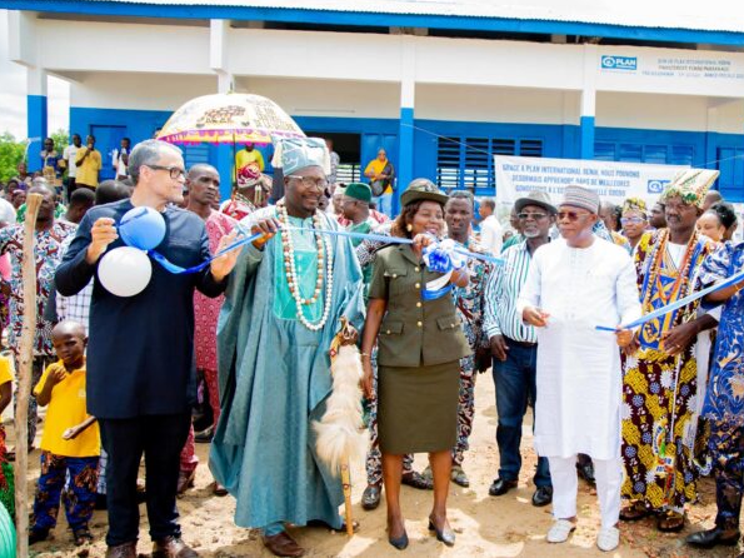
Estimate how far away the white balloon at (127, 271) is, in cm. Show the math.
Edge pixels: (97, 271), (152, 271)
Real size ≈ 24.6 cm
Size in pixels = 152 − 97 = 55 px
Focal length ≈ 710 px
Distance from the camera = focal length × real size ÷ size in pixels = 710 × 24.6 ÷ 55 = 317.6 cm
